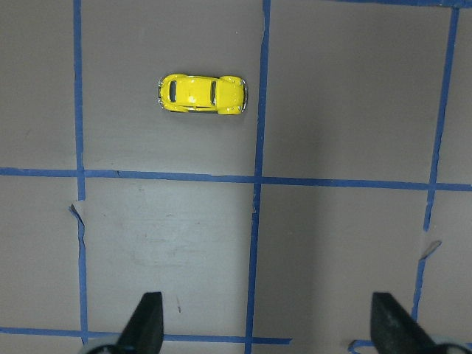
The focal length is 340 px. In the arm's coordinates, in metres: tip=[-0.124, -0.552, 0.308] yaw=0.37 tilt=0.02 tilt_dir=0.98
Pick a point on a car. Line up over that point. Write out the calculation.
Car: pixel (182, 92)
Where the gripper would land: (244, 197)
Offset right in the image: about -0.075 m
Offset up in the image: about 0.138 m
Image right, in the arm's axes = (cos(yaw), sin(yaw)) = (cos(0.37), sin(0.37)) = (0.932, 0.362)
Image up, in the arm's axes = (-sin(yaw), cos(yaw)) = (-0.362, 0.932)
Move = offset right * image right + offset up * image up = -0.075 * (0.932, 0.362) + 0.138 * (-0.362, 0.932) = (-0.120, 0.101) m
New position = tip + move = (-0.124, -0.552) + (-0.120, 0.101) = (-0.244, -0.451) m
Distance to move = sqrt((-0.120)^2 + 0.101^2) = 0.157 m
Lined up already (within 0.02 m)? 0.157 >= 0.02, so no
